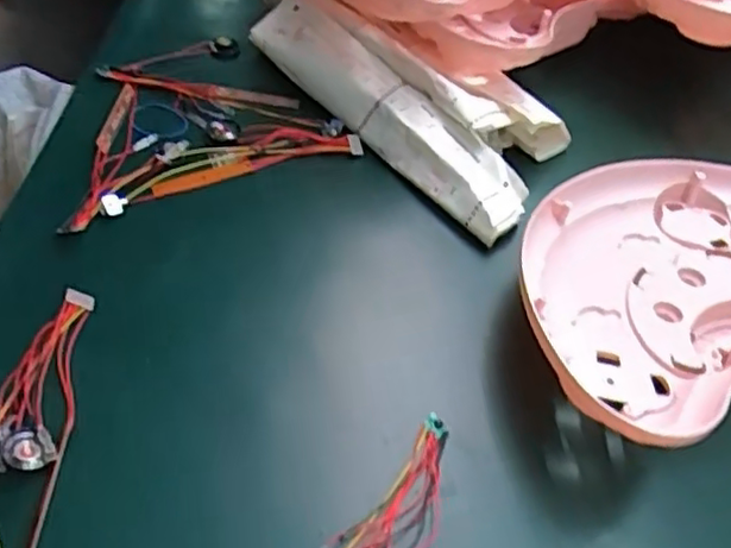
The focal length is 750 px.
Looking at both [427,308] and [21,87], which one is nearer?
[427,308]

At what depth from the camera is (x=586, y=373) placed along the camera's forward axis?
478 millimetres

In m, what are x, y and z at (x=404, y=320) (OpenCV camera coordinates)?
(0.029, 0.034, 0.550)

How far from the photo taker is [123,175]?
57.6cm

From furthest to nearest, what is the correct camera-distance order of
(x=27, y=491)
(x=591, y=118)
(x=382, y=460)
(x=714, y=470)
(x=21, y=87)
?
(x=591, y=118), (x=21, y=87), (x=714, y=470), (x=382, y=460), (x=27, y=491)

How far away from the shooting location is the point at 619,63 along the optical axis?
32.95 inches

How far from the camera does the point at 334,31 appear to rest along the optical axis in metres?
0.679

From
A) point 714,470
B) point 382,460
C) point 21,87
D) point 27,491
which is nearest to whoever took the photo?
point 27,491

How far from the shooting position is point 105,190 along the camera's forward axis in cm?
56.2

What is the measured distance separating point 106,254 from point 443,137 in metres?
0.278

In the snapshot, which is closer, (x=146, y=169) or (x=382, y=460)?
(x=382, y=460)

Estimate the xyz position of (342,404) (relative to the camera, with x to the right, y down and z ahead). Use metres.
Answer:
(-0.015, 0.089, 0.514)

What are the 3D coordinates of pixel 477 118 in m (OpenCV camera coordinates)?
(0.091, -0.127, 0.600)

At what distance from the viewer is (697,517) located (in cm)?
55.3

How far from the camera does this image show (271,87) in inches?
26.49

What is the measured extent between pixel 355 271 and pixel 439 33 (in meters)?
0.245

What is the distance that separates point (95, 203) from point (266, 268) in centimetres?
13.6

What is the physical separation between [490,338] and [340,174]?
179mm

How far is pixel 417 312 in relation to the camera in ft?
1.819

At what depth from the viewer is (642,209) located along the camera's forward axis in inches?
24.05

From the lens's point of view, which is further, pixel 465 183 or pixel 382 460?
pixel 465 183

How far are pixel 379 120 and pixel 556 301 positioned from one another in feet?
0.719

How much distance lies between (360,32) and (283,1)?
7.5cm
